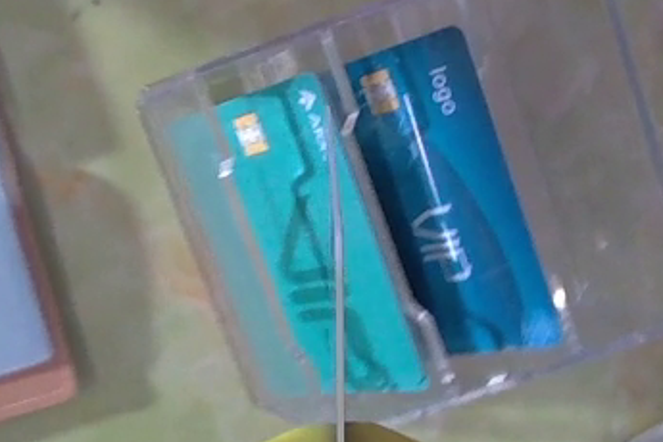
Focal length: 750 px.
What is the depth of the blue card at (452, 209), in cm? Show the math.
True span ~ 8.5 cm
Edges: (397, 45), (500, 351)
Apparent span = sqrt((500 - 397)**2 + (351 - 45)**2) = 323 px
Distance from the camera = focal length * true span / apparent span = 750 * 8.5 / 323 = 19.7 cm
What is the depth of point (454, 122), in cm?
18.6
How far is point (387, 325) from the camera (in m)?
0.195
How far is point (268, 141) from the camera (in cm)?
19.8
